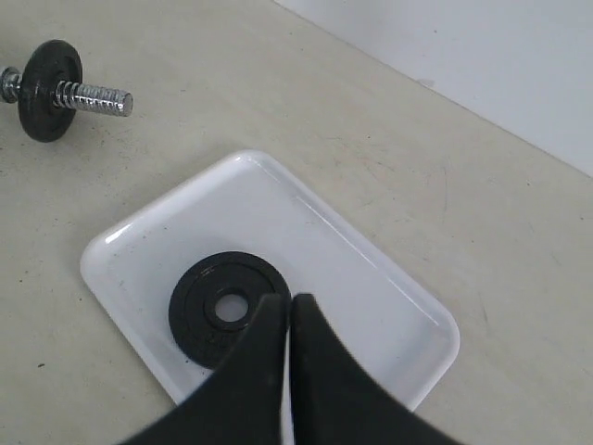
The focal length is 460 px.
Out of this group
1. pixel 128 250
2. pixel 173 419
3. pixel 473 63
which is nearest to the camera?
pixel 173 419

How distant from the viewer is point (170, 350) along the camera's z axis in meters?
0.339

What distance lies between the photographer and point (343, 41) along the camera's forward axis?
0.593 meters

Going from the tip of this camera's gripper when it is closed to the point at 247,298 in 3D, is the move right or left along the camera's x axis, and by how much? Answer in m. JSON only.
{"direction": "left", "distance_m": 0.037}

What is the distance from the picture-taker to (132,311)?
0.355 m

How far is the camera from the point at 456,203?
44.9 cm

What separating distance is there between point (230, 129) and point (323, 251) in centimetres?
17.4

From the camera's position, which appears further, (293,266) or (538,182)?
(538,182)

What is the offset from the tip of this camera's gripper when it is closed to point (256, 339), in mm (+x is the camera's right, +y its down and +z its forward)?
(-7, -5, -30)

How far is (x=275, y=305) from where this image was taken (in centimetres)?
10.7

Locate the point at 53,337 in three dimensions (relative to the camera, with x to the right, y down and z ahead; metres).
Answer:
(-0.179, 0.098, 0.340)

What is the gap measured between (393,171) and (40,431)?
36.4 cm

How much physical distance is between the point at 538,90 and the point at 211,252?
1.174 ft

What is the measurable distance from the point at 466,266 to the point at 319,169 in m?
0.165

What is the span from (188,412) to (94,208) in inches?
15.03

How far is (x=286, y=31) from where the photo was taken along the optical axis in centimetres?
59.8

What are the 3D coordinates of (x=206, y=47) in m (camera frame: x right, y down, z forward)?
(-0.110, -0.192, 0.563)

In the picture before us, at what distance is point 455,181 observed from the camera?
0.466m

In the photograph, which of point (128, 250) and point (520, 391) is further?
point (128, 250)

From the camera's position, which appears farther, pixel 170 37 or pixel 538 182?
pixel 170 37

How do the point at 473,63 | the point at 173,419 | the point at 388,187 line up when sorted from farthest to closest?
the point at 473,63 > the point at 388,187 > the point at 173,419

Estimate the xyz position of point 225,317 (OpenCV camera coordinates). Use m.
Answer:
(-0.054, 0.088, 0.357)

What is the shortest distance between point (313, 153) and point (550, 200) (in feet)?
0.792

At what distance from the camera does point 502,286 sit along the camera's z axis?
1.303ft

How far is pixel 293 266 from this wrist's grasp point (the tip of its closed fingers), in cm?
27.0

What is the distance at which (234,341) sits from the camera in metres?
0.335

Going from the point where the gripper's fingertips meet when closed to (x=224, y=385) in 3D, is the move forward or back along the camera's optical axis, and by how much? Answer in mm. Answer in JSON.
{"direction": "back", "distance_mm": 45}
